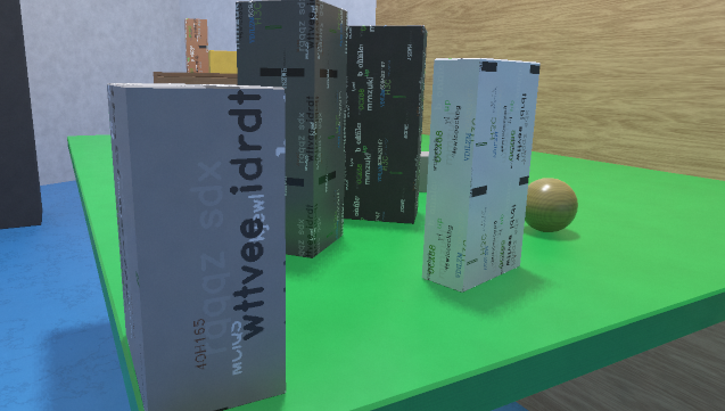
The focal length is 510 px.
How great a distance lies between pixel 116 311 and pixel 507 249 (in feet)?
0.97

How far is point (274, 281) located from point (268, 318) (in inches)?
0.70

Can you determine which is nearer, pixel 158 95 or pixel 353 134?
pixel 158 95

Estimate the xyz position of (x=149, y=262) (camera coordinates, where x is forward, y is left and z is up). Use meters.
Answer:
(0.205, 0.087, -0.023)

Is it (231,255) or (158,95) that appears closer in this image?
(158,95)

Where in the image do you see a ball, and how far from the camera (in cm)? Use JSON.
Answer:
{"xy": [550, 205], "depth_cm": 52.0}

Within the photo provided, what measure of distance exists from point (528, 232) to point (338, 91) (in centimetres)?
25.0

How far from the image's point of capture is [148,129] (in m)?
0.19

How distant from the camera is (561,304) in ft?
1.22

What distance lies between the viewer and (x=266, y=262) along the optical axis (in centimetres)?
23.2

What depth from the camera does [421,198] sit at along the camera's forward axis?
2.264 ft

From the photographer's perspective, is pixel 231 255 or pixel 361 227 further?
pixel 361 227

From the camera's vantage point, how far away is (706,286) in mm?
416

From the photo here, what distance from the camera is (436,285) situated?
0.40 m

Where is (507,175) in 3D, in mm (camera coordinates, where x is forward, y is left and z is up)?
(399, -110, 23)

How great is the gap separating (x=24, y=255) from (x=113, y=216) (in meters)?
2.11

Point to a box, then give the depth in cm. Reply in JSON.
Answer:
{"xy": [202, 243], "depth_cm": 21.4}

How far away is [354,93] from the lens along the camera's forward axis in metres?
0.54

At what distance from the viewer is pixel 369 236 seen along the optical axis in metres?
0.52
